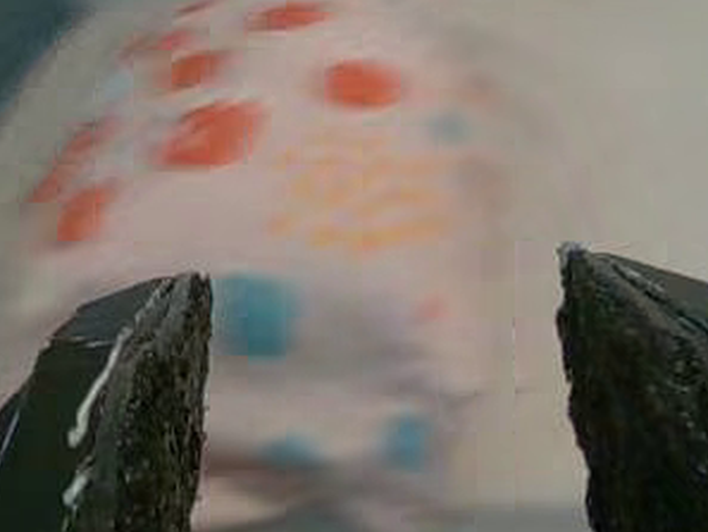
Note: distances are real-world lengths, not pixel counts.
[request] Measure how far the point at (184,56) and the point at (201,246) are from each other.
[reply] I get 8.6 in.
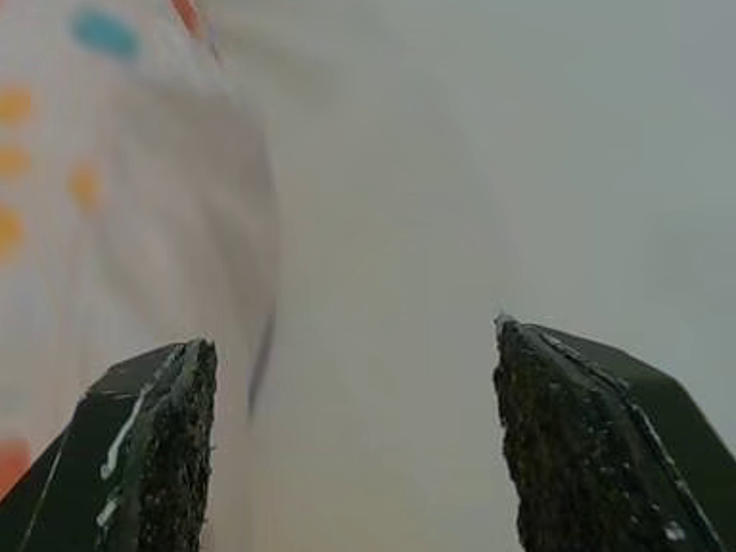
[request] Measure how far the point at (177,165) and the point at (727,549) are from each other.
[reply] I get 7.4 in.
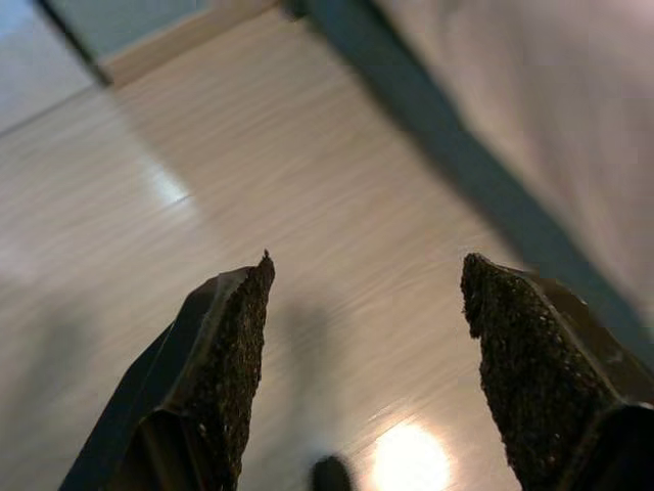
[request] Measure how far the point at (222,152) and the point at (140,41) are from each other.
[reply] I get 13.2 in.
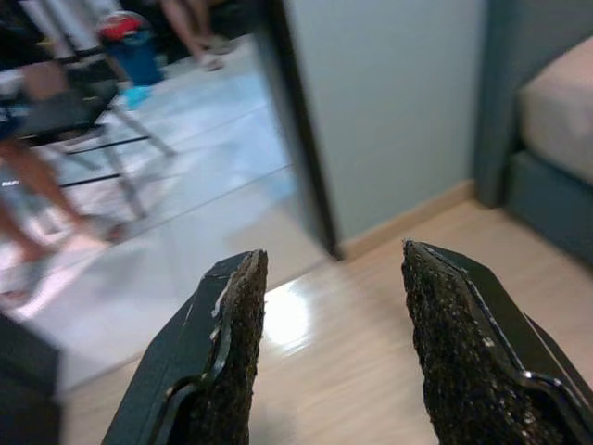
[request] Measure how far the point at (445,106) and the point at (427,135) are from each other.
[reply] I get 2.9 in.
